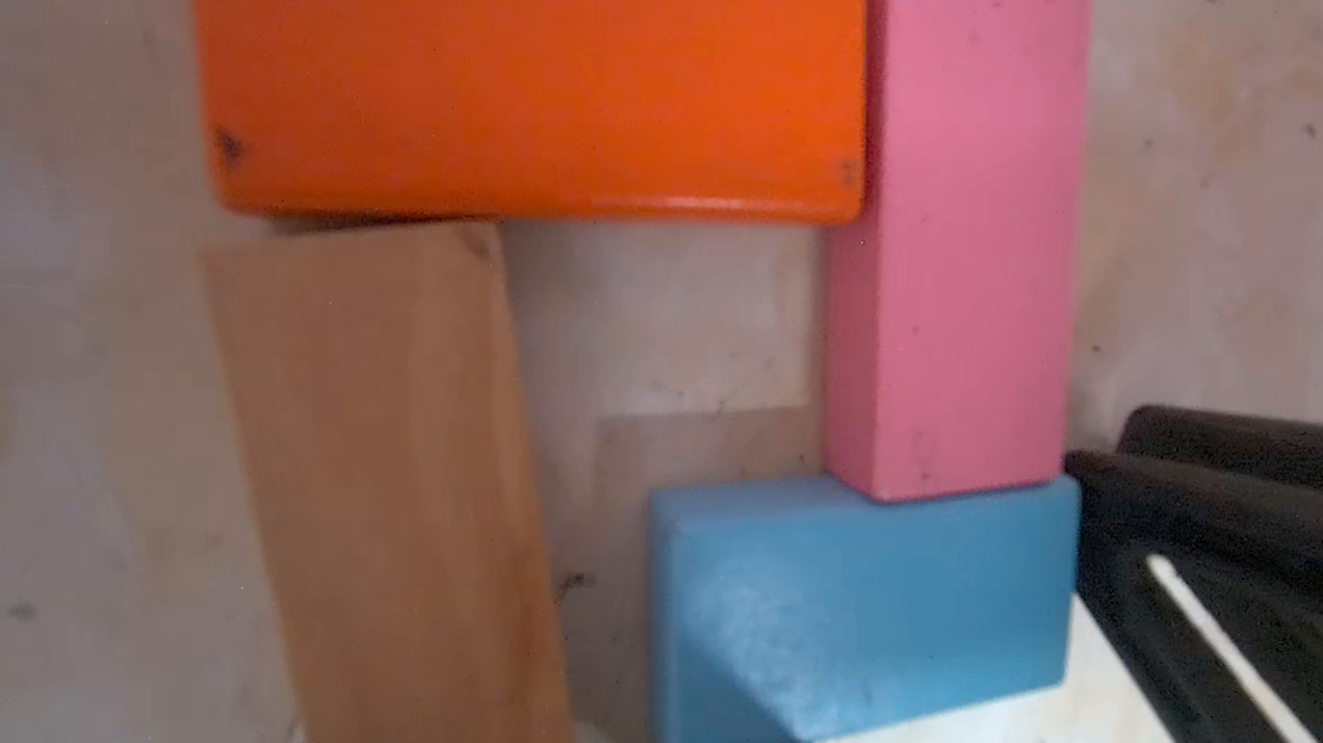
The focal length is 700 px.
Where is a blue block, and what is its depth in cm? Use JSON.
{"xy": [841, 611], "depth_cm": 8.3}
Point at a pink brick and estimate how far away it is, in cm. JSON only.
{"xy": [953, 265], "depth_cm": 8.3}
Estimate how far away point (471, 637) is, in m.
0.070
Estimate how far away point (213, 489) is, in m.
0.072
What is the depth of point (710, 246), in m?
0.087
